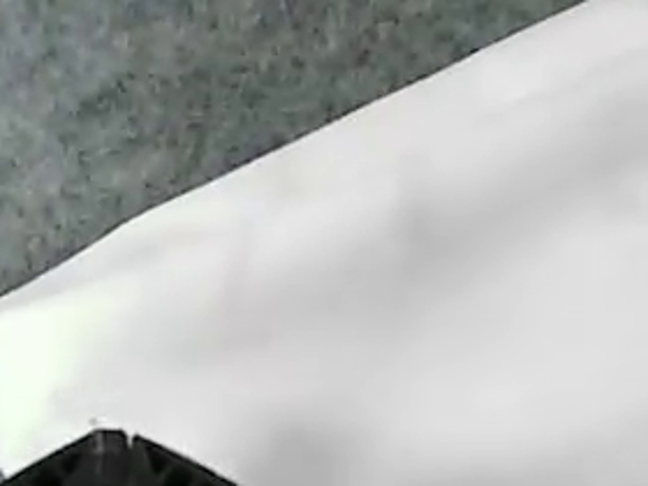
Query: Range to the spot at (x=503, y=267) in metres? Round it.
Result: 0.17
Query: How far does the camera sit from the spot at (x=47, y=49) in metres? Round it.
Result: 0.16
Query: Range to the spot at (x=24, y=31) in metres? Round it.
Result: 0.15
